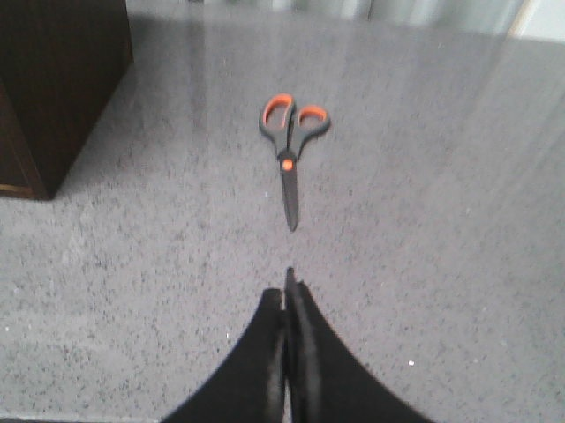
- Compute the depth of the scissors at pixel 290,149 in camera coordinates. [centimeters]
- 44.9 centimeters
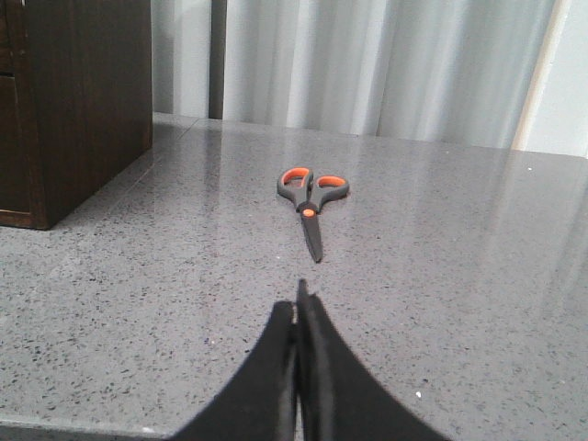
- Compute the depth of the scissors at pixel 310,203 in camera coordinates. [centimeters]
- 44.0 centimeters
